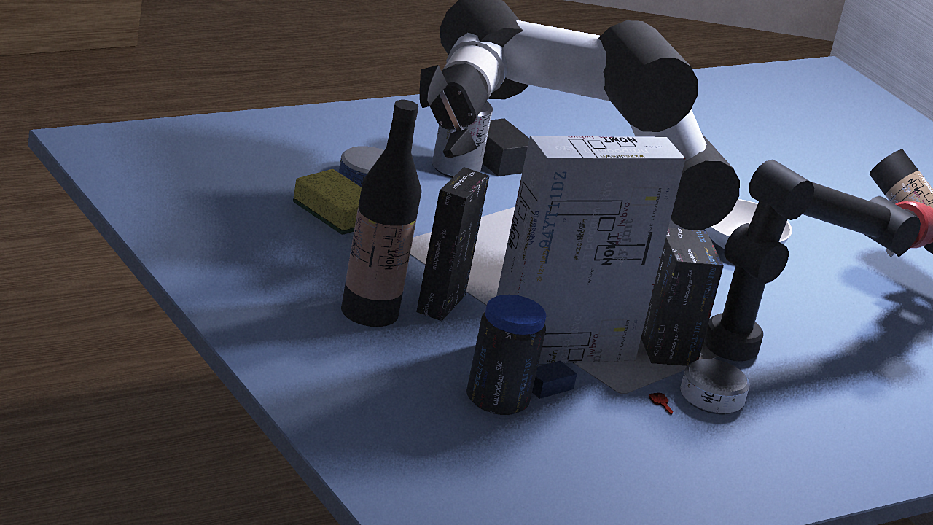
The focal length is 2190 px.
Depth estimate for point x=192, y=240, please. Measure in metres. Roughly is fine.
2.9 m
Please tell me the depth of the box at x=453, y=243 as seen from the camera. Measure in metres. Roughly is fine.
2.8 m
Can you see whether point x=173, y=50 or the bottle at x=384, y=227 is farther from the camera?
point x=173, y=50
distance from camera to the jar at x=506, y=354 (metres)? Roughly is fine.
2.7 m
